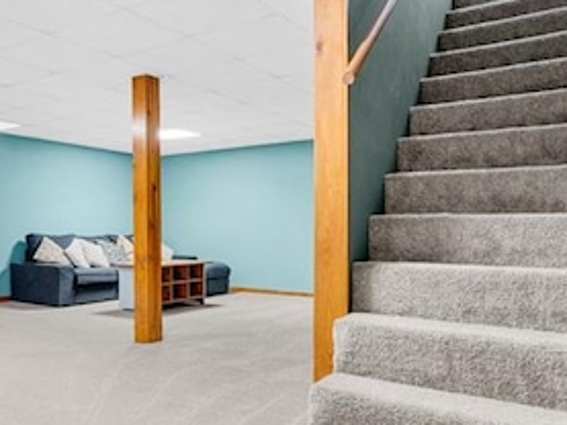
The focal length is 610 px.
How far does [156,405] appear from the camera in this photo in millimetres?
3185

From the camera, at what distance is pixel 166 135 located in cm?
838

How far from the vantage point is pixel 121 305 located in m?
7.01

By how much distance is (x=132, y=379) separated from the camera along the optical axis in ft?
12.2

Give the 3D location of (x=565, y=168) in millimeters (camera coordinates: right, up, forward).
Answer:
(1063, 164, 2685)

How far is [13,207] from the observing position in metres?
7.72

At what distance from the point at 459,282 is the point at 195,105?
467cm

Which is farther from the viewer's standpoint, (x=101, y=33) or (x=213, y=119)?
(x=213, y=119)

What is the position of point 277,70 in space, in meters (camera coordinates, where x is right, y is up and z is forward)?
(-0.10, 1.21, 5.36)

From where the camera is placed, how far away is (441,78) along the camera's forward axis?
141 inches

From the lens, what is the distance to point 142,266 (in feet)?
16.7

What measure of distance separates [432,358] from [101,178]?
8138 mm

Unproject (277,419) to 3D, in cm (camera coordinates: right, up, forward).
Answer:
(-5, -104, 305)

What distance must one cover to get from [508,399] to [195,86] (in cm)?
435

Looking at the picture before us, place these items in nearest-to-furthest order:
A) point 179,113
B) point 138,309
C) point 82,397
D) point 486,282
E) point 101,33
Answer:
point 486,282 → point 82,397 → point 101,33 → point 138,309 → point 179,113

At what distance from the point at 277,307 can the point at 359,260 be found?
16.3 feet

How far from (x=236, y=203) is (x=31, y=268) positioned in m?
3.56

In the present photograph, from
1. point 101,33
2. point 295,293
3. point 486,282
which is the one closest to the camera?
point 486,282

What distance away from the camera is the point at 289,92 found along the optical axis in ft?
20.4

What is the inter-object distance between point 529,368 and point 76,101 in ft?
16.8

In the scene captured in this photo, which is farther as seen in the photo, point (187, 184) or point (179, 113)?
point (187, 184)

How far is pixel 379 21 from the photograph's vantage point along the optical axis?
8.82 feet

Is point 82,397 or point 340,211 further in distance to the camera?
point 82,397
